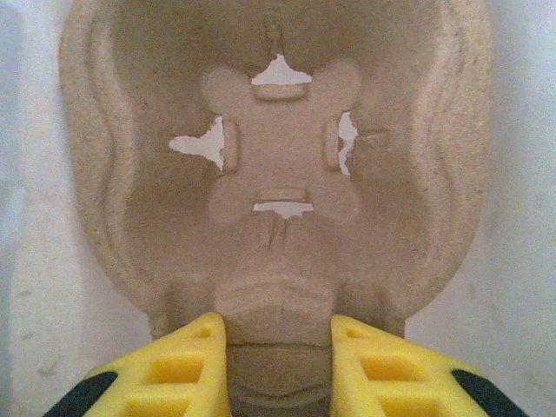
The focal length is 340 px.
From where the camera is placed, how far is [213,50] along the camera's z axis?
105 mm

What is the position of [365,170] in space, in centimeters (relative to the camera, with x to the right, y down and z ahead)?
(2.7, -1.1, 10.8)

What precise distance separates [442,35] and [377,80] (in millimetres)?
25

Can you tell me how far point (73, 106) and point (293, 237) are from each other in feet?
0.223

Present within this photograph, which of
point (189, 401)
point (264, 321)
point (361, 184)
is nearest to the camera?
point (189, 401)

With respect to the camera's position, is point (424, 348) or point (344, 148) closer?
point (424, 348)

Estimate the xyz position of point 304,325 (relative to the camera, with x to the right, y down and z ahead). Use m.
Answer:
(0.006, 0.030, 0.084)

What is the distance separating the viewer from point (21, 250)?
0.118 meters

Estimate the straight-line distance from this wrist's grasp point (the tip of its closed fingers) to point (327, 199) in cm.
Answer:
4.9

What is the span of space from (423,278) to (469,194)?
24 mm

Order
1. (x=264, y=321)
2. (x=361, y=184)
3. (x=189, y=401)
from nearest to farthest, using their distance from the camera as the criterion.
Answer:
(x=189, y=401)
(x=264, y=321)
(x=361, y=184)

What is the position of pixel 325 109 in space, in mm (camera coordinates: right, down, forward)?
(15, -34, 119)

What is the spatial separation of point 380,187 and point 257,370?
0.061 metres

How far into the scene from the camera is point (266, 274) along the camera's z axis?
0.089 meters

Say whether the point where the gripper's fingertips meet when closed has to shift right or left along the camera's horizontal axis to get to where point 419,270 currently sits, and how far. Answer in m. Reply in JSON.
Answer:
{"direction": "right", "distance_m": 0.035}

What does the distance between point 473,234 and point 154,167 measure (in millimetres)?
86

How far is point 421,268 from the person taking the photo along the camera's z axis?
0.086m

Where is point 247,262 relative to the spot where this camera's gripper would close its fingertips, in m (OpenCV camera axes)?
(-0.010, -0.019, 0.001)

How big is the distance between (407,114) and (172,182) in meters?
0.069

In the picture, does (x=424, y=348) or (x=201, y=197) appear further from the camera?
(x=201, y=197)

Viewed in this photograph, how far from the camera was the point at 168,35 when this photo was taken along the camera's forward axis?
0.093m

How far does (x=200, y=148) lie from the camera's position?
0.113 m

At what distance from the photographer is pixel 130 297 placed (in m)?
0.089

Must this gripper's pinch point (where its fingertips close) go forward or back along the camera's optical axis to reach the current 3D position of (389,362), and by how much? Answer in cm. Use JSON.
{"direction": "back", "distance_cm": 2.2}

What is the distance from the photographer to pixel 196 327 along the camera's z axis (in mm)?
82

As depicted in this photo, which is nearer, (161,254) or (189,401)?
(189,401)

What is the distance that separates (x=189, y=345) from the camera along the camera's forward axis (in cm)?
7.3
